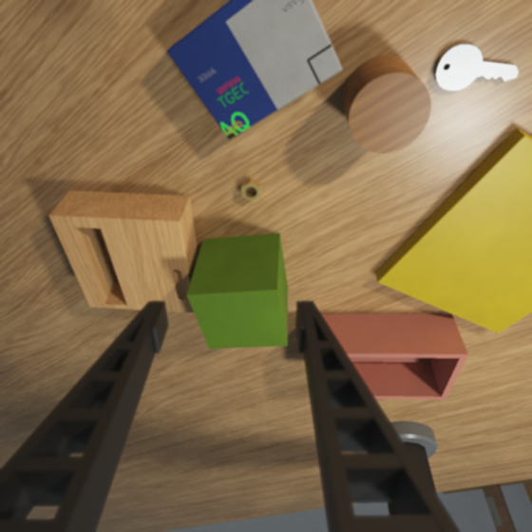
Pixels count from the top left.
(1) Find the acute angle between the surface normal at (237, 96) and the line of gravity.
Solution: 0°
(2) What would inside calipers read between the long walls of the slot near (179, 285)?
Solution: 7 millimeters
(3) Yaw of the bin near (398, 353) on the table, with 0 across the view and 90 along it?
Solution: 4°
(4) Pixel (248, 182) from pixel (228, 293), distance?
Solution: 76 millimeters
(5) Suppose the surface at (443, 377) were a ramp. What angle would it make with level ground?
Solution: 90°
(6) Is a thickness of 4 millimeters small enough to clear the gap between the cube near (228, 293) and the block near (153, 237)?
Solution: yes
